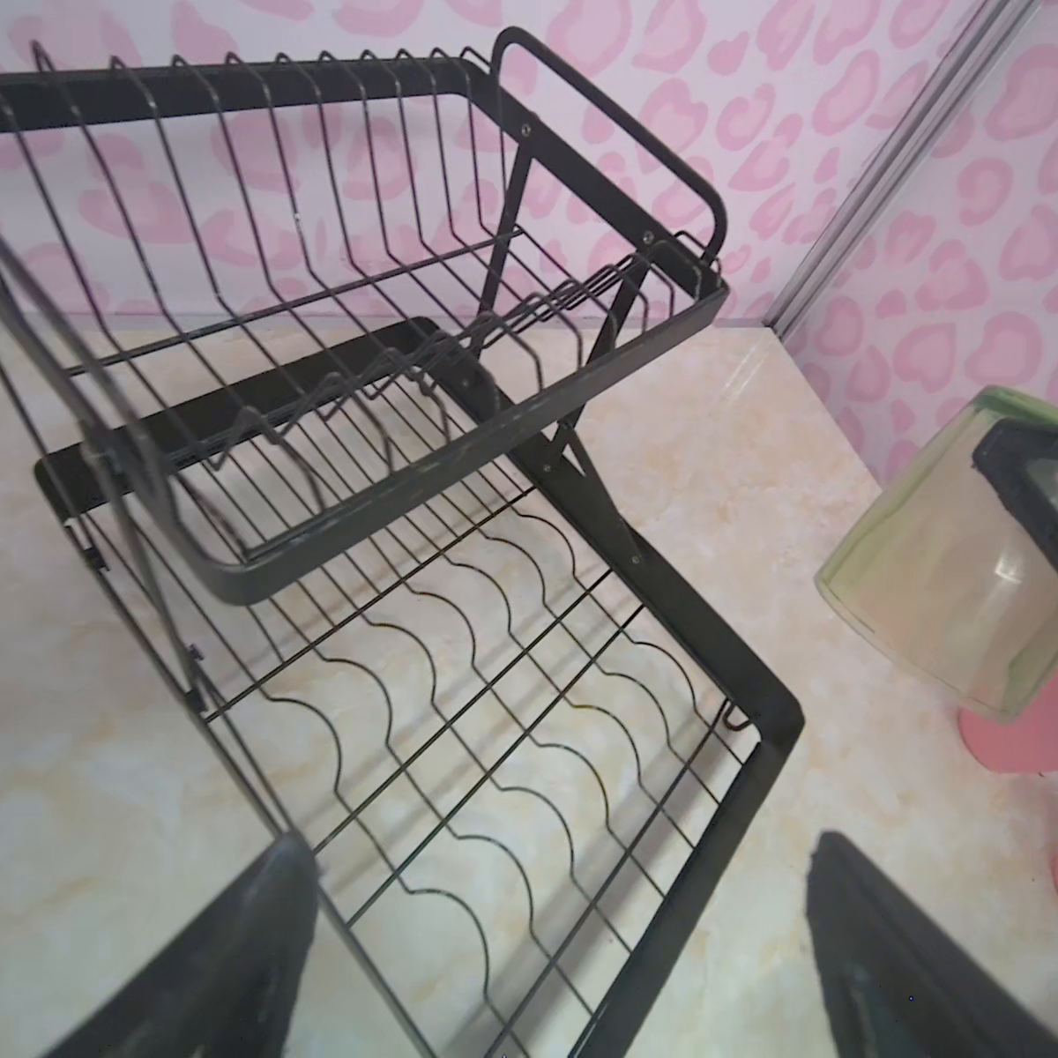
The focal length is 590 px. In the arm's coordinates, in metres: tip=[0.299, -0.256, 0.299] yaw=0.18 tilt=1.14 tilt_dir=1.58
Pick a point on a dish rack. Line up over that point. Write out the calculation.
Dish rack: at (469, 696)
Where the gripper would land: (377, 956)
Gap right in the picture ≈ 0.035 m
Gap up in the picture ≈ 0.133 m
Picture right, in the arm's axes = (cos(yaw), sin(yaw)) = (cos(0.18), sin(0.18)) = (0.984, 0.179)
Picture up, in the arm's axes = (-sin(yaw), cos(yaw)) = (-0.179, 0.984)
Move = gap right × picture right + gap up × picture up = 0.035 × (0.984, 0.179) + 0.133 × (-0.179, 0.984) = (0.011, 0.137) m
Target = tip + move = (0.299, -0.256) + (0.011, 0.137) = (0.310, -0.119) m
Length of the move = √(0.011² + 0.137²) = 0.137 m
Lined up already (within 0.02 m)? 0.137 ≥ 0.02, so no
